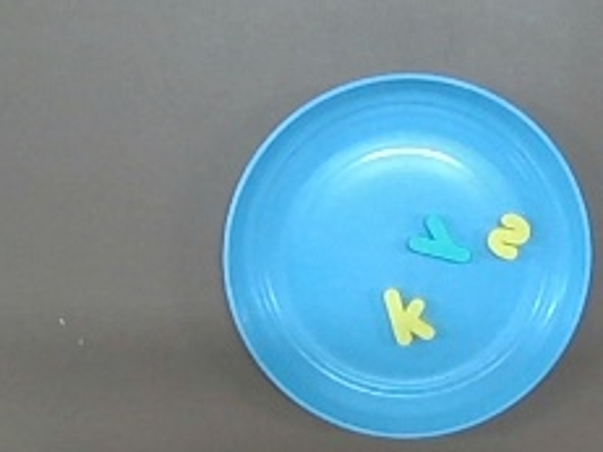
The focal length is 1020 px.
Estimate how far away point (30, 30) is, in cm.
54.8
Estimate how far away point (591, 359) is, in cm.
57.9
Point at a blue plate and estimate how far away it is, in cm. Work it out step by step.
Location: (405, 246)
Endpoints: (278, 385), (536, 126)
Apparent size = √((536 − 278)² + (385 − 126)²) = 366 px
Real size ≈ 19.7 cm
Distance from the camera = focal length × real size / apparent size = 1020 × 19.7 / 366 = 54.9 cm
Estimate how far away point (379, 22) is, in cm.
54.8
